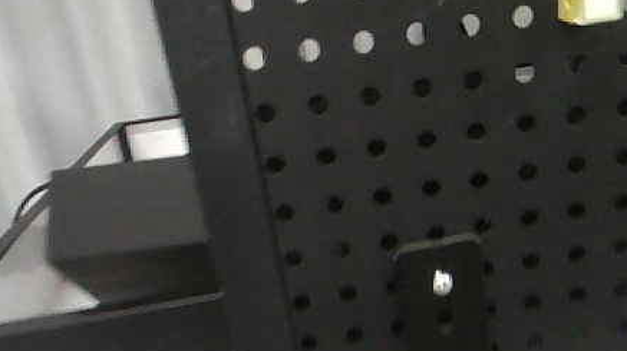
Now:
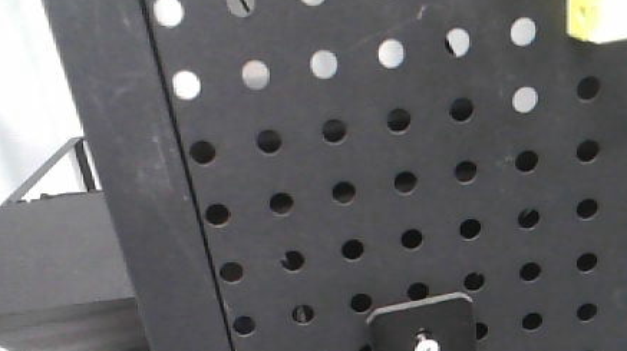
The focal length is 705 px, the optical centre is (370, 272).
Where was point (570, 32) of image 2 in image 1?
[560, 17]
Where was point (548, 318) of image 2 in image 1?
[544, 259]
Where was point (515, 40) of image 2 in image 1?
[516, 24]
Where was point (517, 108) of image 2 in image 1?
[518, 79]
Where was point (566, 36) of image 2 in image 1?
[557, 20]
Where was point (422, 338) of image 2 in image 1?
[439, 274]
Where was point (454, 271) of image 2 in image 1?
[465, 216]
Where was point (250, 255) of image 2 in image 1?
[300, 199]
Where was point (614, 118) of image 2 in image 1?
[597, 88]
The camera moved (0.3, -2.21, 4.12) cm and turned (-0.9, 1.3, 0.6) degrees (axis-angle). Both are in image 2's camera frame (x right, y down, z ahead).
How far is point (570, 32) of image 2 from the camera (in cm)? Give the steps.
Same point in image 1: (560, 17)
Lens distortion: small
Without the rotation = (560, 17) rotated by (0.9, -1.3, -0.6) degrees = (541, 4)
Disparity in x = 541 - 570 = -29 px
Pixels from centre = 541 - 370 = 171 px
Depth = (focal length * move right - pixels from centre * move ahead) / disparity = (705 * 0.3 - 171 * 4.12) / (-29) = (211.5 - 704.52) / (-29) = -493.02 / (-29) = 17.0 cm
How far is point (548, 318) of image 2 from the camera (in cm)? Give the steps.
Same point in image 1: (544, 259)
Lens distortion: small
Without the rotation = (544, 259) rotated by (0.9, -1.3, -0.6) degrees = (527, 246)
Disparity in y = 246 - 318 = -72 px
Pixels from centre = 246 - 272 = -26 px
Depth = (focal length * move down - pixels from centre * move ahead) / disparity = (705 * (-2.21) - (-26) * 4.12) / (-72) = (-1558.05 - (-107.12)) / (-72) = -1450.93 / (-72) = 20.2 cm
